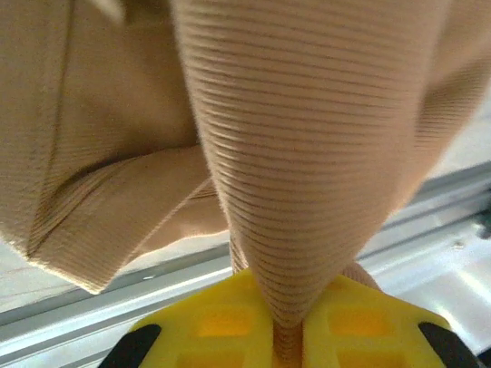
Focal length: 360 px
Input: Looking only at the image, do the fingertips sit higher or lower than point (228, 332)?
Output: Higher.
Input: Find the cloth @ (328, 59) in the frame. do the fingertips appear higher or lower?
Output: Lower.
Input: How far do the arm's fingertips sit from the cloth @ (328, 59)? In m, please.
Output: Roughly 0.061 metres.
